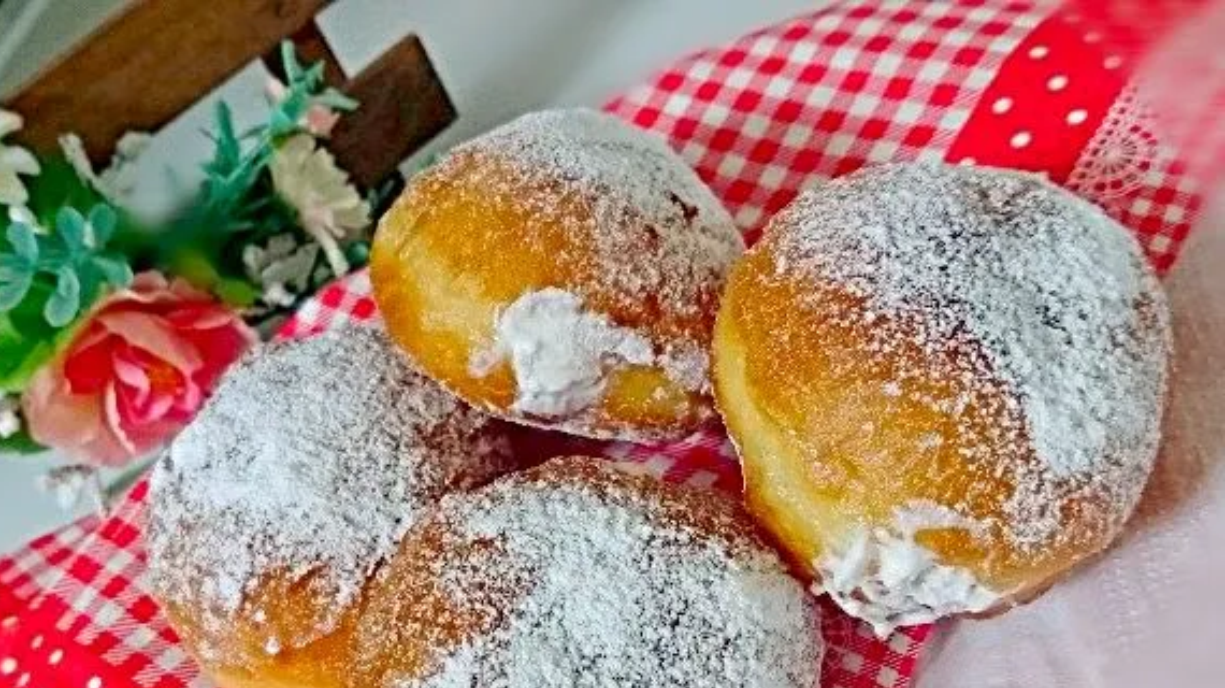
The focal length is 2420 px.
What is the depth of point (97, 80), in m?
0.524
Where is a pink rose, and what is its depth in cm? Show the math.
Location: (134, 370)
Edge pixels: (37, 439), (224, 306)
Size in pixels = √((224 − 37)² + (439 − 306)²) = 229 px
Actual size ≈ 4.9 cm
Depth = focal length × actual size ÷ size in pixels = 2420 × 4.9 ÷ 229 = 51.8 cm
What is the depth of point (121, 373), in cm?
50.8
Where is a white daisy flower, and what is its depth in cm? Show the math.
Location: (319, 194)
Edge pixels: (289, 138), (349, 267)
Size in pixels = √((349 − 289)² + (267 − 138)²) = 142 px
Actual size ≈ 3.1 cm
Depth = focal length × actual size ÷ size in pixels = 2420 × 3.1 ÷ 142 = 52.8 cm
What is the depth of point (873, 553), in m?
0.389
